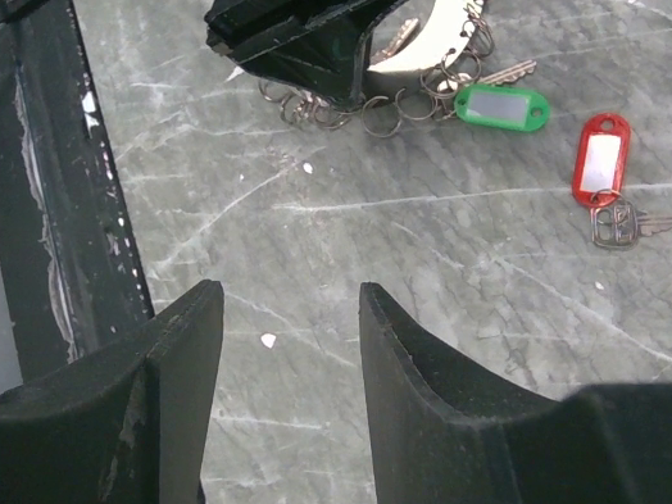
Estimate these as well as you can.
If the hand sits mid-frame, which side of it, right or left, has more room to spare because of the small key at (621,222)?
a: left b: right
a: left

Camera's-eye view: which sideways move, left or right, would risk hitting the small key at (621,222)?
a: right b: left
a: right

